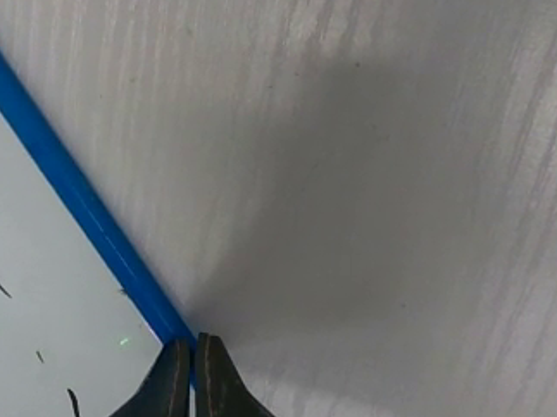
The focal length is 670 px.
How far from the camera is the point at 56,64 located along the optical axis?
0.445 feet

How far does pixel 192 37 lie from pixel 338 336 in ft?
0.220

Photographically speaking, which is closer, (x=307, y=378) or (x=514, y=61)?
(x=514, y=61)

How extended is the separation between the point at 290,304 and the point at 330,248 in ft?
0.049

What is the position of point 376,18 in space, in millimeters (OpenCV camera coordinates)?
(17, -33, 123)

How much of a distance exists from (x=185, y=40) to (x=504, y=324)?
0.082m

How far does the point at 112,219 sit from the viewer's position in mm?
143

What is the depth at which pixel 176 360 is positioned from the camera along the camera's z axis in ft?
0.409

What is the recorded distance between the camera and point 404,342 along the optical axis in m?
0.139

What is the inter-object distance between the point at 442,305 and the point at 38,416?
4.07 inches

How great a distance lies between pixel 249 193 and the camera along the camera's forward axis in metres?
0.136

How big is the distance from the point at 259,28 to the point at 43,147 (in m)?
0.052

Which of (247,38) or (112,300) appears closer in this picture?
(247,38)

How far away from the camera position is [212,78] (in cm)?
13.1

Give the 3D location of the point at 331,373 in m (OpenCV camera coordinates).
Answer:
(0.011, 0.036, 0.144)

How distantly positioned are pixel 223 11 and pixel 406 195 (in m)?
0.048

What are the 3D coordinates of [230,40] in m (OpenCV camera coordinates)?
(-0.009, -0.031, 0.128)

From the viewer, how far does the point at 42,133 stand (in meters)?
0.140

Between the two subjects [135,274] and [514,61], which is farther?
[135,274]

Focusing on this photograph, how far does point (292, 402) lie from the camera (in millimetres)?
149

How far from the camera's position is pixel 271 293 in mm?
141
